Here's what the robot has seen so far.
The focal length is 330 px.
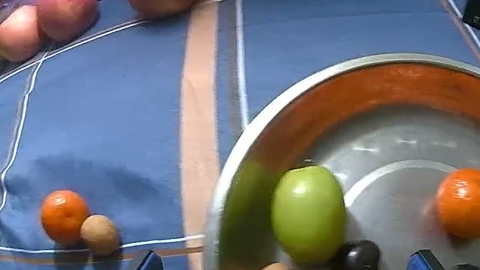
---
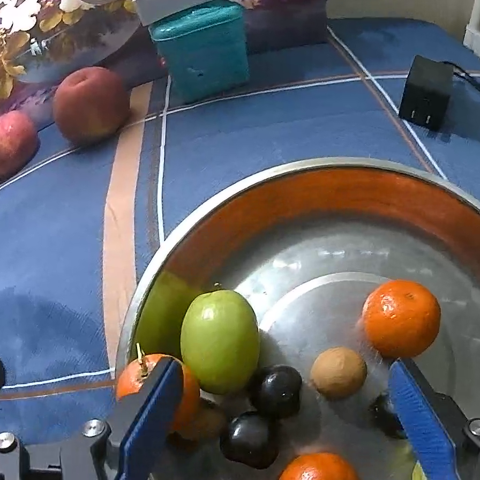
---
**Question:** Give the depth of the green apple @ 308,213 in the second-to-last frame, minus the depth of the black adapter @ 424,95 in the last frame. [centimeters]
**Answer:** -5.7

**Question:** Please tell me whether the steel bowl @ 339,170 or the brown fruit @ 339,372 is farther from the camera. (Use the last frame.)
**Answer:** steel bowl

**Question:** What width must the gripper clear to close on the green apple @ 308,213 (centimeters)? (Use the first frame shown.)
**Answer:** 3.9

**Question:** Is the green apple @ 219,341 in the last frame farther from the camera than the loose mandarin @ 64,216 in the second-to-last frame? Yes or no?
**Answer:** No

